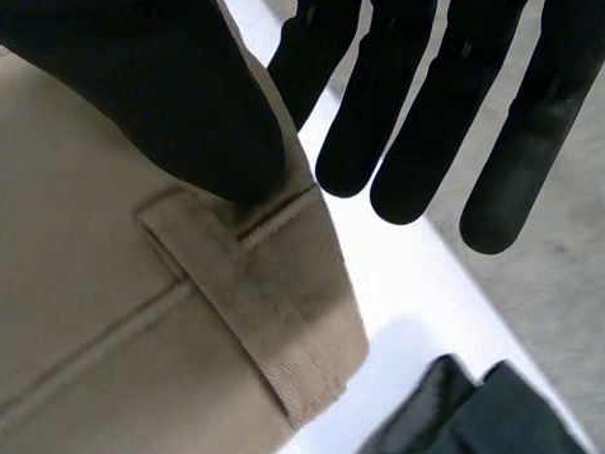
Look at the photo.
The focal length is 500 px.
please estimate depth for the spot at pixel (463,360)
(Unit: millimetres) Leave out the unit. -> 452
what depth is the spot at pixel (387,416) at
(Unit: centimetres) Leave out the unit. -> 31.9
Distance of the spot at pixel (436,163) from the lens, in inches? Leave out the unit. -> 5.1
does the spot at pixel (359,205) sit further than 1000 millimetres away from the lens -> nope
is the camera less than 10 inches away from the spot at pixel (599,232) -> nope
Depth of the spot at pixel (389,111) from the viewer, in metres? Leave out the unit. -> 0.132
